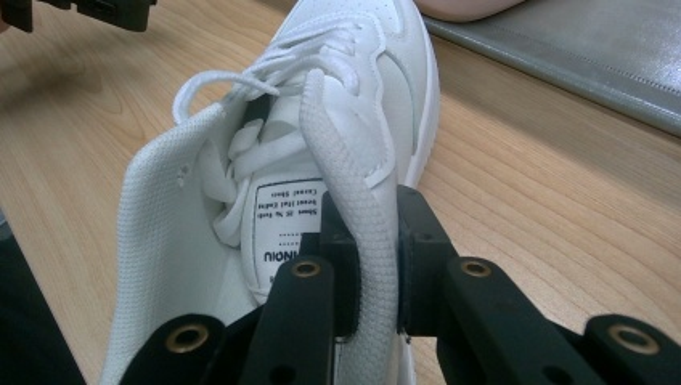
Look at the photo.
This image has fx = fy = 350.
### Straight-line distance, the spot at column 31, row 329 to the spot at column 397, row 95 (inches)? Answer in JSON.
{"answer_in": 12.2}

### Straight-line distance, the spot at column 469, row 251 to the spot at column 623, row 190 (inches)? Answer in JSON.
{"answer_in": 3.5}

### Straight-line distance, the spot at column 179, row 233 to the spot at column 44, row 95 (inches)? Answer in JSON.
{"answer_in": 11.5}

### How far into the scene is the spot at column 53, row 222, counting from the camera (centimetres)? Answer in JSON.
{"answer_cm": 22.3}

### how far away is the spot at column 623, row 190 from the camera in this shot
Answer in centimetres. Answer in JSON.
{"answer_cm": 18.1}

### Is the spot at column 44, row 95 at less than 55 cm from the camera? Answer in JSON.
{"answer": true}

